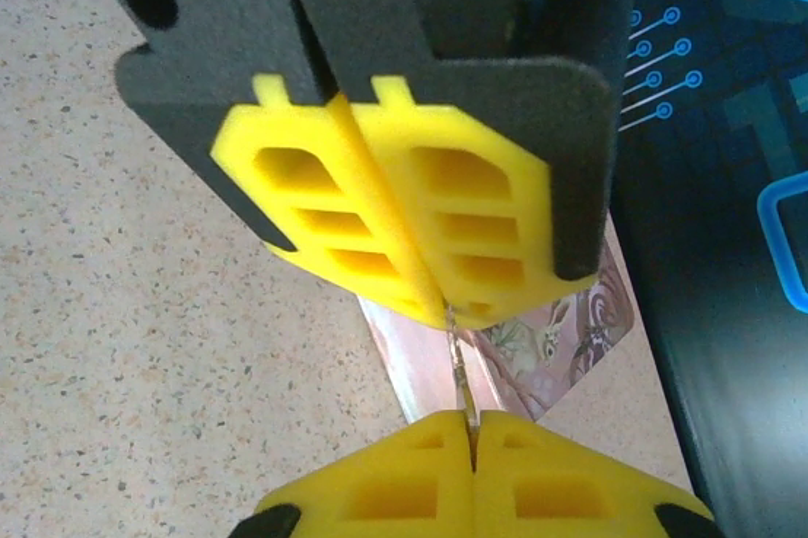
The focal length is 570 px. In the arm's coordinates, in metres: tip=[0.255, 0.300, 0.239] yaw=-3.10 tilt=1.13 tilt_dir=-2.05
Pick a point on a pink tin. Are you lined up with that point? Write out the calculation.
Pink tin: at (566, 333)
Where the gripper would land if lowered straight down: (82, 475)
Error right in the image ≈ 0.233 m
Error up in the image ≈ 0.087 m
Image right, in the arm's axes = (cos(yaw), sin(yaw)) = (cos(-3.10), sin(-3.10)) = (-0.999, -0.042)
Image up, in the arm's axes = (-sin(yaw), cos(yaw)) = (0.042, -0.999)
Move = error right * image right + error up * image up = 0.233 * (-0.999, -0.042) + 0.087 * (0.042, -0.999) = (-0.229, -0.097) m
New position = tip + move = (0.255, 0.300) + (-0.229, -0.097) = (0.026, 0.203) m
Distance to move = sqrt((-0.229)^2 + (-0.097)^2) = 0.249 m
Lined up (within 0.02 m)? 0.249 >= 0.02, so no
